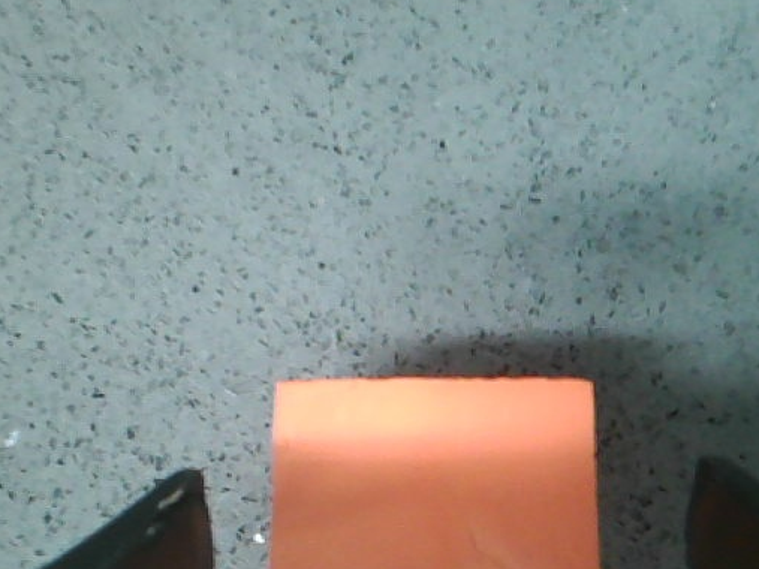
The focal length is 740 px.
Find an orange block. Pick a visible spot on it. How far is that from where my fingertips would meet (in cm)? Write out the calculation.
Where the fingertips would meet: at (466, 520), depth ≈ 11.7 cm
Orange block: at (433, 566), depth ≈ 13.0 cm
Ahead = object depth - fingertip depth = 13.0 - 11.7 = 1.3 cm
Right of the fingertips ≈ -0.5 cm
Down from the fingertips ≈ 1.2 cm
Distance = √(ahead² + right² + down²) = √(1.3² + (-0.5)² + 1.2²) = 1.8 cm
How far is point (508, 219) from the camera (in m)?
0.209
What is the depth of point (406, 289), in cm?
20.5
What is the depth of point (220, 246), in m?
0.209
